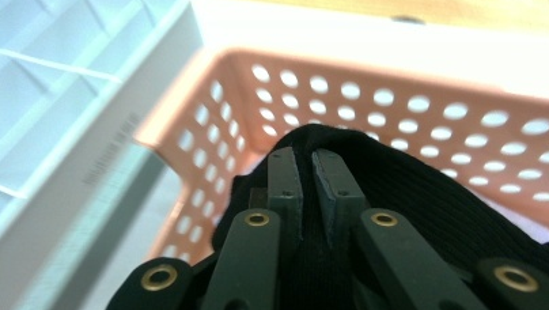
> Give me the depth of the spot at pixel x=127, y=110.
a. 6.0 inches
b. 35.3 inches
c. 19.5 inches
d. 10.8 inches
a
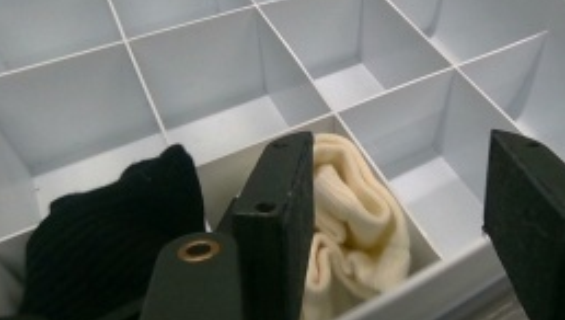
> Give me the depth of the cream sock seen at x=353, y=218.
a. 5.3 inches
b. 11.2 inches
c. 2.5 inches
a
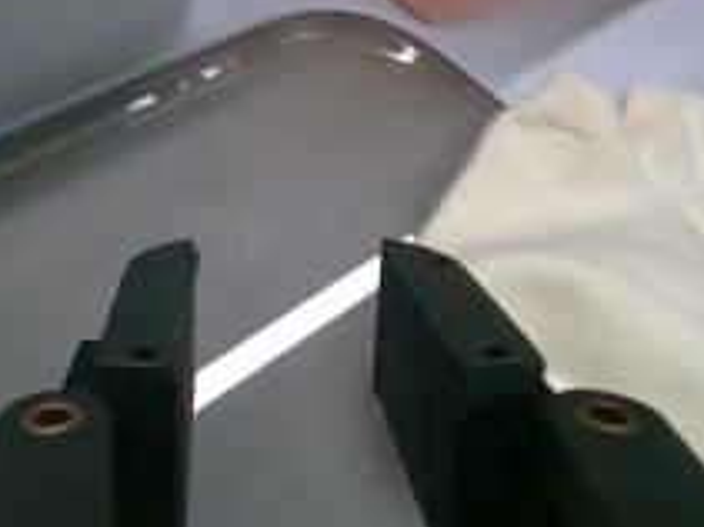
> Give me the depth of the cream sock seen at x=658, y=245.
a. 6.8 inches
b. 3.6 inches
a
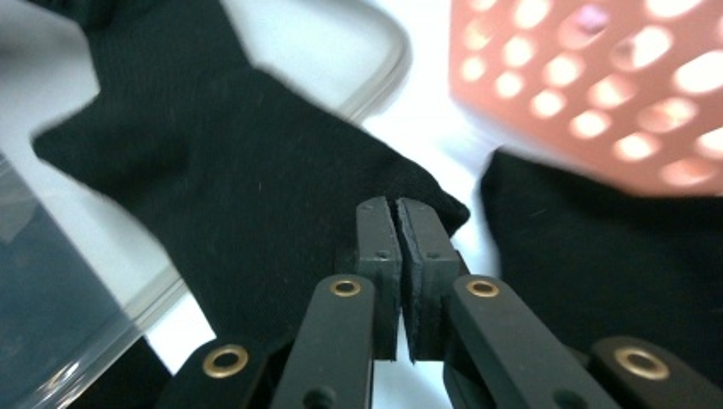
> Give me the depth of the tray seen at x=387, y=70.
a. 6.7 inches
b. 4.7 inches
a
